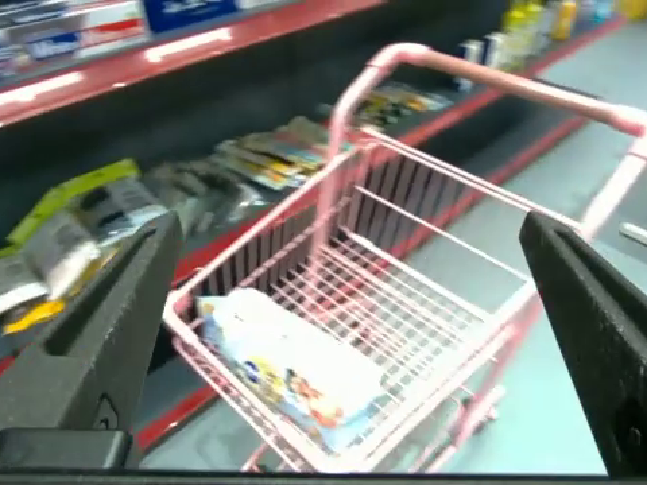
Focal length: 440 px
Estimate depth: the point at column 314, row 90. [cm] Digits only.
130.9
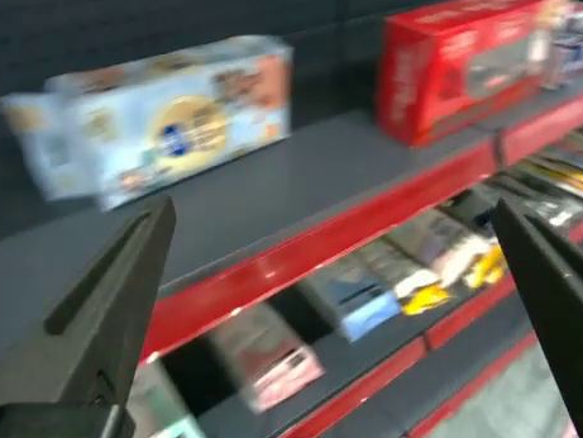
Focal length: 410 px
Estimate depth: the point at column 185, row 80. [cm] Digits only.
38.4
